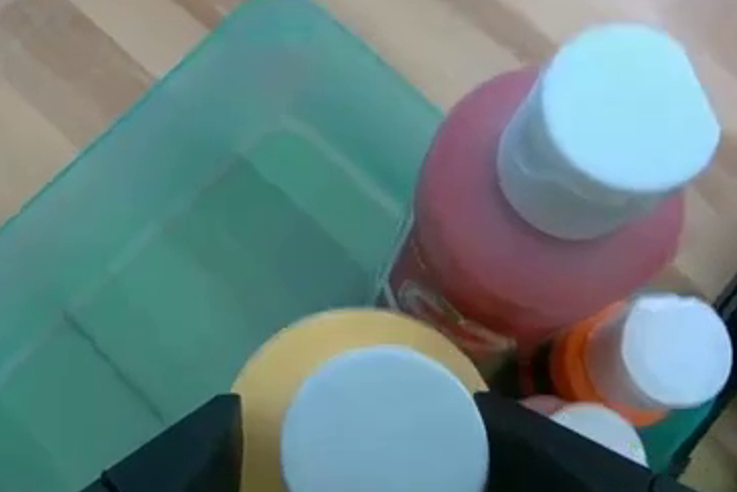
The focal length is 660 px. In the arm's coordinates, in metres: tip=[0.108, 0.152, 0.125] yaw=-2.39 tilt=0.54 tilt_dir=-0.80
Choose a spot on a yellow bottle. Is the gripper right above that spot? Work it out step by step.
Yellow bottle: pixel (363, 464)
Spot straight below the gripper: (372, 427)
Gap right in the picture ≈ -0.003 m
Gap up in the picture ≈ -0.005 m
Picture right, in the arm's axes = (cos(yaw), sin(yaw)) = (cos(-2.39), sin(-2.39)) = (-0.731, -0.683)
Picture up, in the arm's axes = (-sin(yaw), cos(yaw)) = (0.683, -0.731)
Move = gap right · picture right + gap up · picture up = -0.003 · (-0.731, -0.683) + (-0.005) · (0.683, -0.731) = (-0.001, 0.006) m
Target = tip + move = (0.108, 0.152) + (-0.001, 0.006) = (0.107, 0.158) m
Length of the move = √((-0.001)² + 0.006²) = 0.006 m
Lined up (within 0.02 m)? 0.006 < 0.02, so yes
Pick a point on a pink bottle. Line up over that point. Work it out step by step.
Pink bottle: pixel (555, 181)
Spot straight below the gripper: (372, 427)
Gap right in the picture ≈ 0.027 m
Gap up in the picture ≈ 0.036 m
Picture right, in the arm's axes = (cos(yaw), sin(yaw)) = (cos(-2.39), sin(-2.39)) = (-0.731, -0.683)
Picture up, in the arm's axes = (-sin(yaw), cos(yaw)) = (0.683, -0.731)
Move = gap right · picture right + gap up · picture up = 0.027 · (-0.731, -0.683) + 0.036 · (0.683, -0.731) = (0.005, -0.045) m
Target = tip + move = (0.108, 0.152) + (0.005, -0.045) = (0.113, 0.107) m
Length of the move = √(0.005² + (-0.045)²) = 0.045 m
Lined up already (within 0.02 m)? 0.045 ≥ 0.02, so no
